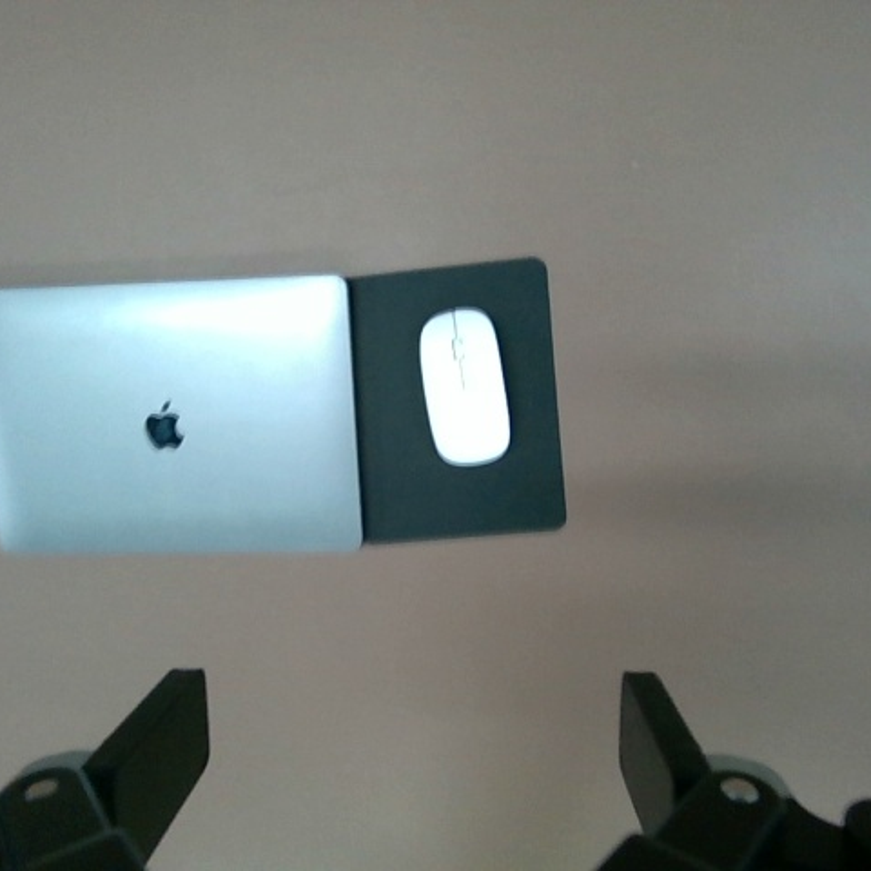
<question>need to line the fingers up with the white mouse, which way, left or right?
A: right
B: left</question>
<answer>A</answer>
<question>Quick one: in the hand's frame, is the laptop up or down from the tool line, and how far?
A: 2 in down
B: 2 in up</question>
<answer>B</answer>
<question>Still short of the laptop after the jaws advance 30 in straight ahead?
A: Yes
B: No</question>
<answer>B</answer>
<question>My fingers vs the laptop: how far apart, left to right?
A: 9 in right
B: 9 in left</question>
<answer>B</answer>
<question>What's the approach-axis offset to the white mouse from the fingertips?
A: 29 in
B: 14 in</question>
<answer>B</answer>
